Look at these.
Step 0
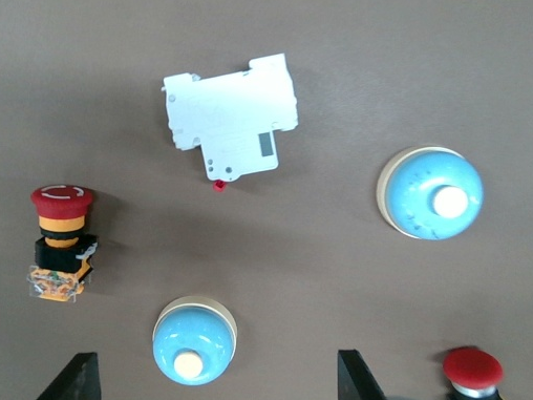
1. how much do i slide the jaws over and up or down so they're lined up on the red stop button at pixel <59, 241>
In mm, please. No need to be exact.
left: 113 millimetres, up: 26 millimetres
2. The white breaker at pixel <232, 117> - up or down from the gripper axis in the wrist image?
up
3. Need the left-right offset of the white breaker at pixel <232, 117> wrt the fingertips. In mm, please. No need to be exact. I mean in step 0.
right: 4 millimetres
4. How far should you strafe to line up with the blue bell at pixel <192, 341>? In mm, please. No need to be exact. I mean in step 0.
left: 24 millimetres
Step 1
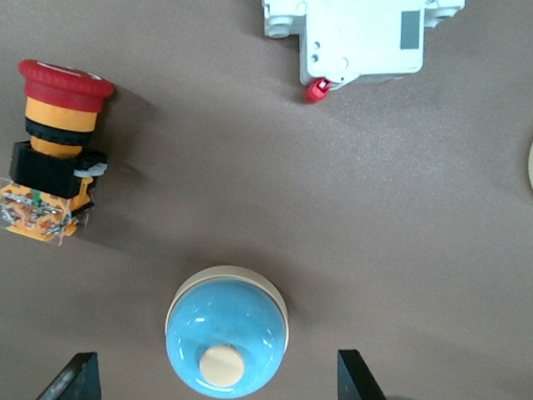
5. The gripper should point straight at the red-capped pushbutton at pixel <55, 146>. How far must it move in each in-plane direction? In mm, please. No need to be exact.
left: 71 millimetres, up: 86 millimetres
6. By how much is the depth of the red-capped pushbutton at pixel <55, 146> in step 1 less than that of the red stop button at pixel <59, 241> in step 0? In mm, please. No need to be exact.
98 millimetres
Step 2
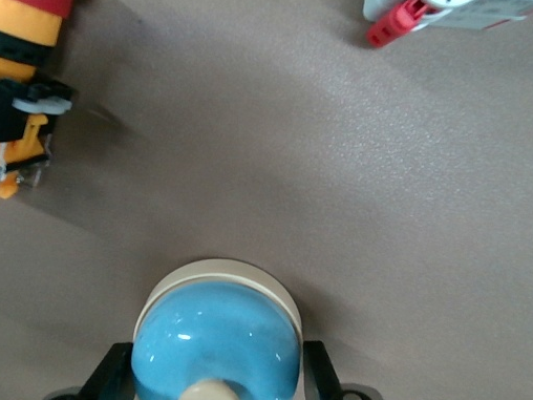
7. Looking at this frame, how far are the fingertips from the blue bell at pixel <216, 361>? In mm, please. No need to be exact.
approximately 45 millimetres
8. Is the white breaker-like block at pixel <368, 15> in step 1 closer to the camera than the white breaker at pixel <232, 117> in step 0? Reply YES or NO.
YES
